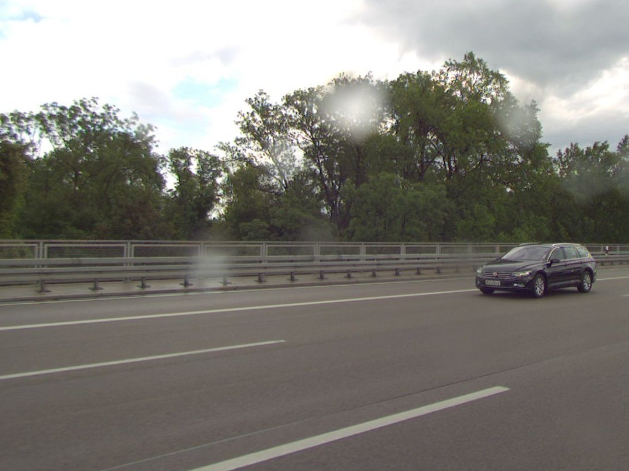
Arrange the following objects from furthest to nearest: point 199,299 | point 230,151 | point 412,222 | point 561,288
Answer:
1. point 230,151
2. point 412,222
3. point 561,288
4. point 199,299

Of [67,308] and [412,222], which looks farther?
[412,222]

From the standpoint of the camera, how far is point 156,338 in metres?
8.76

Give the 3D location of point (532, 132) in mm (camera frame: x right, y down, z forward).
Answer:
(16880, -7627, 44073)

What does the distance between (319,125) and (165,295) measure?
41.5 m

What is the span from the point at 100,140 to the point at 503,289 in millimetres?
52410

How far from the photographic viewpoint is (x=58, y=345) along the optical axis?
26.7ft

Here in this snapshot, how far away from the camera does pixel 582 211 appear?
47353 mm

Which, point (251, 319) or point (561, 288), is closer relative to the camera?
point (251, 319)

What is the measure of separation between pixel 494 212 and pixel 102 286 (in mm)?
32114

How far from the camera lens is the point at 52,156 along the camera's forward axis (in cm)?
6164

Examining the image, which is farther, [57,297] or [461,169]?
[461,169]

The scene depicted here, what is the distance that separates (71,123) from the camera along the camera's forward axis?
5568 cm

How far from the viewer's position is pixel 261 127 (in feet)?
158

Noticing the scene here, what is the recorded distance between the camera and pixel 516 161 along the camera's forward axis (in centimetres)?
4628

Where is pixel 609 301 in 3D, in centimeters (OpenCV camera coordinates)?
(734, 157, 1405)

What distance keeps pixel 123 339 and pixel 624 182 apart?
46.5 meters

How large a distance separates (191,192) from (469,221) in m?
47.2

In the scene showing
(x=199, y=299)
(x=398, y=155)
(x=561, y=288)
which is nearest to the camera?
(x=199, y=299)

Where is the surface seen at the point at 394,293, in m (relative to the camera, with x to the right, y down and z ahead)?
(2.22, 1.55, 15.92)

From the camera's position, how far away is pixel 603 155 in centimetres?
4773

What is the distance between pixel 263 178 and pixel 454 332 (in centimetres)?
4374

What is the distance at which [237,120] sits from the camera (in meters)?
52.8
